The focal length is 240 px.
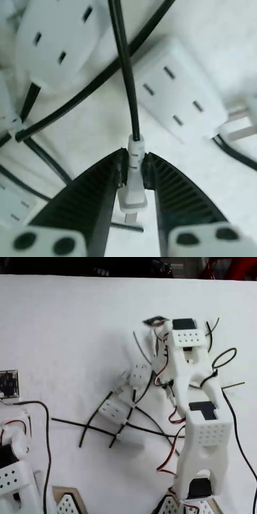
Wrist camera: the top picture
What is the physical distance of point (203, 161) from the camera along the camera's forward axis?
162 millimetres

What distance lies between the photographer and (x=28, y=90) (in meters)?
0.15

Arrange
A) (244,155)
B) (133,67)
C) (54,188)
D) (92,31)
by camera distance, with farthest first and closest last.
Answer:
(54,188) > (244,155) > (133,67) > (92,31)

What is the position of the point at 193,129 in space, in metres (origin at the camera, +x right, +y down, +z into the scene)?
(0.035, 0.001, 0.131)

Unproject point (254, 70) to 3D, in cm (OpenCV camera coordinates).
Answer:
(6.6, -3.1, 12.4)

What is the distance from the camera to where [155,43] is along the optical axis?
0.401ft

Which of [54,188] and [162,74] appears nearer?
[162,74]

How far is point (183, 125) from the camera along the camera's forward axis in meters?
0.13

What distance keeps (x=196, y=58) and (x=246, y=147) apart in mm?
69

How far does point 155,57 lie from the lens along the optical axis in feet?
0.37

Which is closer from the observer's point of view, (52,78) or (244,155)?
(52,78)

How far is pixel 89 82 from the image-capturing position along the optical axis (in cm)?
14.0

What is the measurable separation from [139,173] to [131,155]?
12mm

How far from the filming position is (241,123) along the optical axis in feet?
0.47

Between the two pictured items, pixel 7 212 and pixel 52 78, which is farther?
pixel 7 212

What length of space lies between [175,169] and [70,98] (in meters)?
0.08

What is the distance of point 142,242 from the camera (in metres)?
0.22

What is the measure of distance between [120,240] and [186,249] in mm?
169

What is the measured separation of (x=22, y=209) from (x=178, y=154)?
0.12 meters

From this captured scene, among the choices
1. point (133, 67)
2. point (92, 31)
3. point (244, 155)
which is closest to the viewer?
point (92, 31)

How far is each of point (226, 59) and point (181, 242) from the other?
0.09 m

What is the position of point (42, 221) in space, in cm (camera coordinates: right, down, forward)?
(-2.9, 3.1, 8.4)

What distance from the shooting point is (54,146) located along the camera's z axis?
0.17 m
